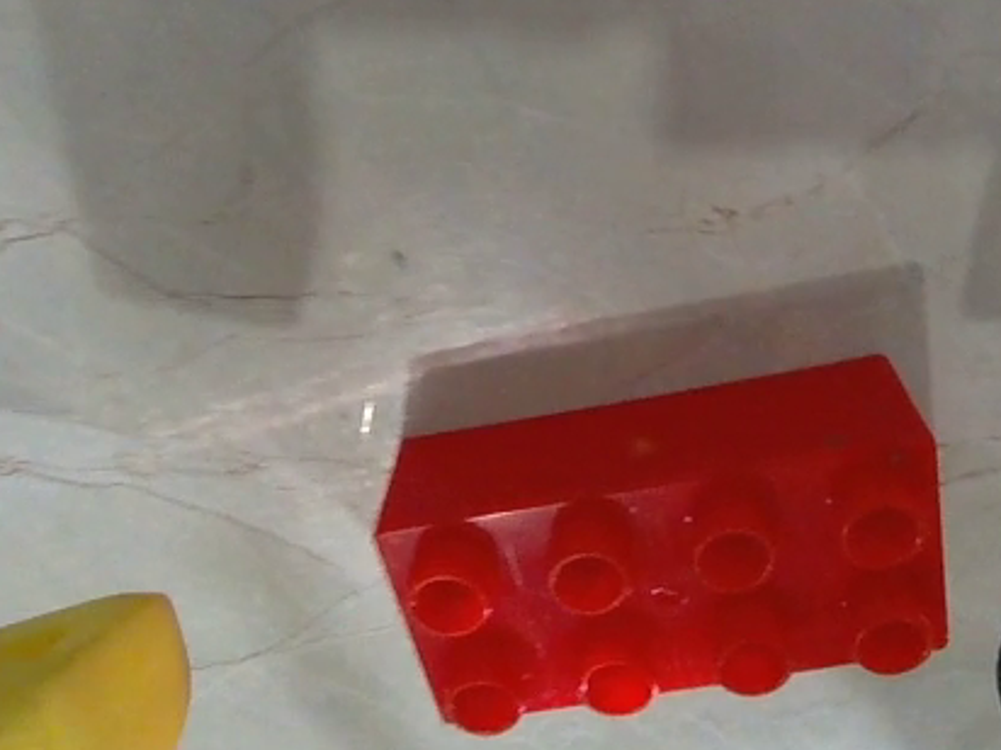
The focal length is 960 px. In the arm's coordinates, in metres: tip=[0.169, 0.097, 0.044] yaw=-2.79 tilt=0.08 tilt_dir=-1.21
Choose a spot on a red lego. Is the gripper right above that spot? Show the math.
Red lego: at (732, 535)
Spot straight below the gripper: (593, 552)
Error right in the image ≈ 0.016 m
Error up in the image ≈ 0.000 m
Image right, in the arm's axes = (cos(yaw), sin(yaw)) = (cos(-2.79), sin(-2.79)) = (-0.939, -0.344)
Image up, in the arm's axes = (-sin(yaw), cos(yaw)) = (0.344, -0.939)
Move = error right × image right + error up × image up = 0.016 × (-0.939, -0.344) + 0.000 × (0.344, -0.939) = (-0.015, -0.006) m
Target = tip + move = (0.169, 0.097) + (-0.015, -0.006) = (0.154, 0.091) m
Length of the move = √((-0.015)² + (-0.006)²) = 0.016 m
Lined up (within 0.02 m)? 0.016 < 0.02, so yes
